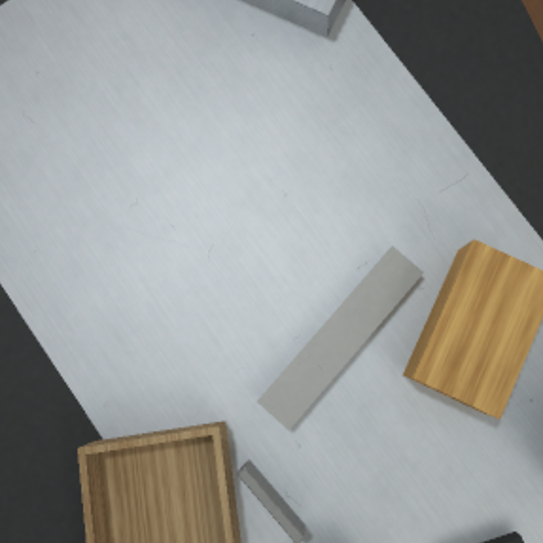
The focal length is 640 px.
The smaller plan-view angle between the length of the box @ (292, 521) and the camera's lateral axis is 49 degrees.
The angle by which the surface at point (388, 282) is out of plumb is 90 degrees.
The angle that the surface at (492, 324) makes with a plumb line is 90 degrees.
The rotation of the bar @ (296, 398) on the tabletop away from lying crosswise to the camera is 48 degrees.
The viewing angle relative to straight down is 8 degrees.
